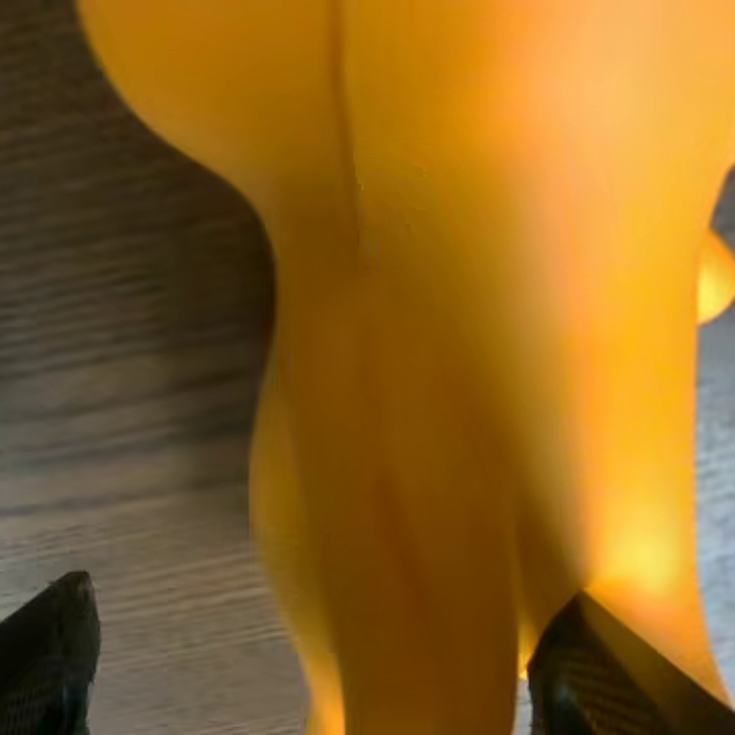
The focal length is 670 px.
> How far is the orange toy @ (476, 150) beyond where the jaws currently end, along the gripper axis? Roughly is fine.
0.01 m
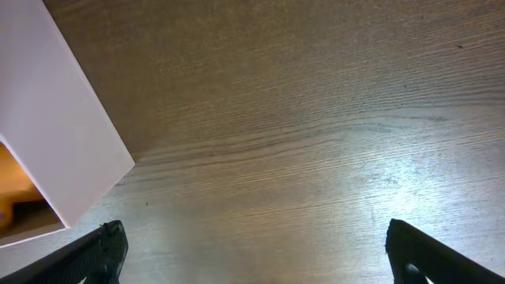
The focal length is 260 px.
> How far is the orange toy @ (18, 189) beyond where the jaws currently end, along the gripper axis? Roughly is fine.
0.12 m
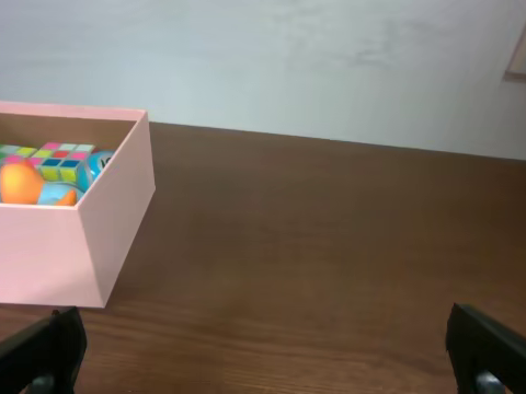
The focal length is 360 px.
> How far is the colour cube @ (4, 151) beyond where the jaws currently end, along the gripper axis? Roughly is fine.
0.29 m
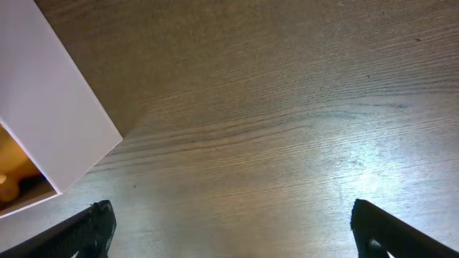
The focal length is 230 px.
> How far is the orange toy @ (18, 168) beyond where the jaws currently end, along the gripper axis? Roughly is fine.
0.13 m
